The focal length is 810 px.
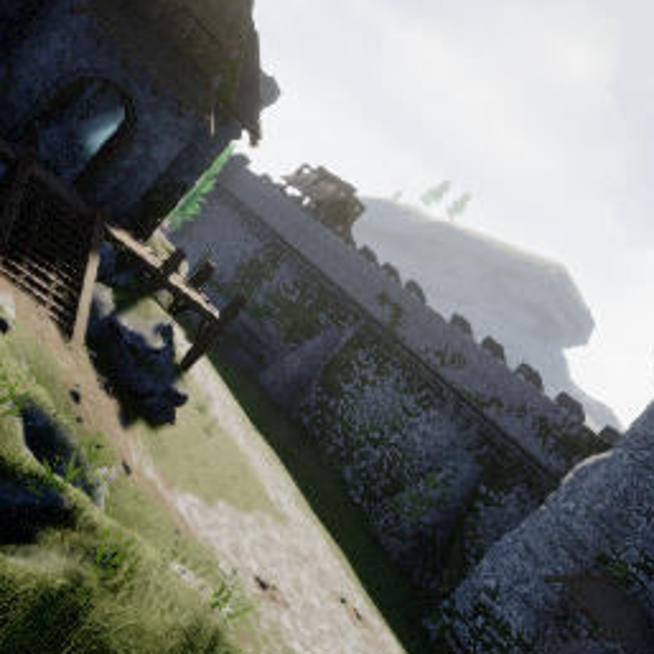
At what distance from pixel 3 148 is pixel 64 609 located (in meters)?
18.0

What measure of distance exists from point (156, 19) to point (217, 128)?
6586mm

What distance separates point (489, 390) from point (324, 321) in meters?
13.8

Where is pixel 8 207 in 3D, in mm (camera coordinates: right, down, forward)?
(-8697, -3218, 21023)

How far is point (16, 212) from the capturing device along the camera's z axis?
21.2 meters

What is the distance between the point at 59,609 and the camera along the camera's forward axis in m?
7.76

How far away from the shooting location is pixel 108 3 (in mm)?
23480

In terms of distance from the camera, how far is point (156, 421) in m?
27.1

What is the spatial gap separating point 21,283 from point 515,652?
2287 centimetres

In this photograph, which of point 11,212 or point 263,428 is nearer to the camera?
point 11,212

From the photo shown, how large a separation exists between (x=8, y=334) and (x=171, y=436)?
1124 cm

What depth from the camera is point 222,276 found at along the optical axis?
6376 centimetres

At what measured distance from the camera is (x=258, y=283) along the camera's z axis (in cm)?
6036

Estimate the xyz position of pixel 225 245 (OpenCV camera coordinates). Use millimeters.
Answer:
(-8467, -6792, 65758)

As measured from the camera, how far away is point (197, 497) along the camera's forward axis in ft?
83.5

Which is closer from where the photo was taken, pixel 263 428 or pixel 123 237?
pixel 123 237

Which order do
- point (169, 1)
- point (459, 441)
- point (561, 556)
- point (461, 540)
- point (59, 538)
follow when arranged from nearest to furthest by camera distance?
point (59, 538) → point (169, 1) → point (561, 556) → point (461, 540) → point (459, 441)

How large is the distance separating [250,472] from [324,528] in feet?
13.9

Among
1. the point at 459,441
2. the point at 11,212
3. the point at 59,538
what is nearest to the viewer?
the point at 59,538

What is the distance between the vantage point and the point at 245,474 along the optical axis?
3174 centimetres

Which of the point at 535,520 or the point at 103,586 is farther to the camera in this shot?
the point at 535,520

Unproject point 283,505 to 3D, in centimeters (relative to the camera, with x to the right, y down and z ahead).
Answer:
(-190, 637, 3271)

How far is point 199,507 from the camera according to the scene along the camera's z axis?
24936 mm
